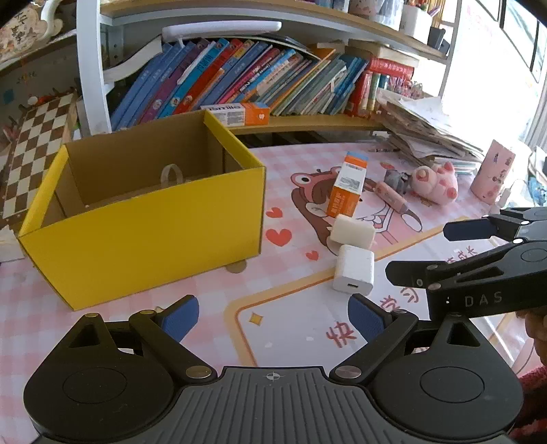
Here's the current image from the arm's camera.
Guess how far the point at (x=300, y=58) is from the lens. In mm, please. around 508 millimeters
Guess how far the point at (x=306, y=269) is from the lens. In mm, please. around 298 millimeters
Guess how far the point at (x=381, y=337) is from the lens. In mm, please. around 75 millimeters
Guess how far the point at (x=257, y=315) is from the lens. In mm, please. around 249 millimeters
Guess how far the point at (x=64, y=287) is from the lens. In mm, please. around 188 millimeters
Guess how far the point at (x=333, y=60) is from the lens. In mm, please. around 525 millimeters
